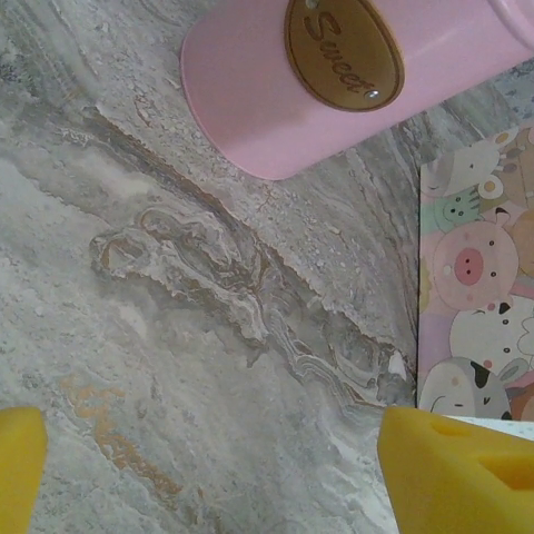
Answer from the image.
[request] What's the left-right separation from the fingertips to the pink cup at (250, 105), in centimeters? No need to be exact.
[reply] Right 2 cm
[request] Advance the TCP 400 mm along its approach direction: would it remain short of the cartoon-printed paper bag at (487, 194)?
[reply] No
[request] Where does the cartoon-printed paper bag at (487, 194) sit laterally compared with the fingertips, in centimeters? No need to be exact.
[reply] Right 20 cm
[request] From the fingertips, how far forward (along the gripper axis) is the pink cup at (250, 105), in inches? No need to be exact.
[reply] Approx. 6 in
